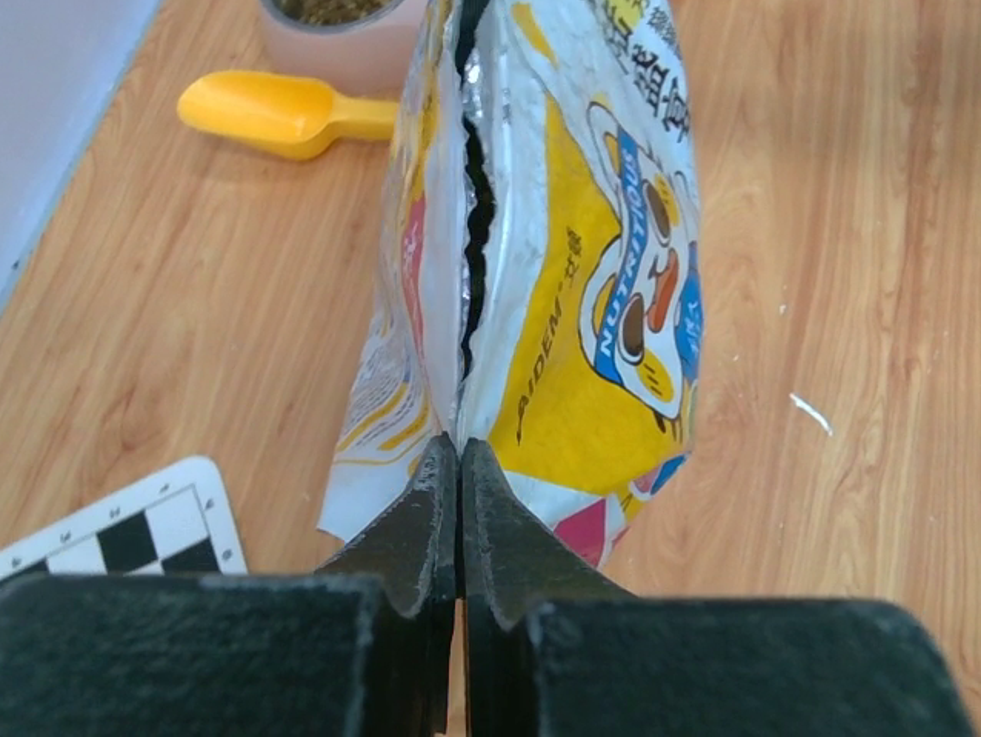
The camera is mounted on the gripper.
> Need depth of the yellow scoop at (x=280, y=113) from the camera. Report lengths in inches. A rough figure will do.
19 in from the camera.
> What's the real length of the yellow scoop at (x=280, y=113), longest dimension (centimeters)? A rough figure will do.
I'd put the yellow scoop at (x=280, y=113) at 14 cm.
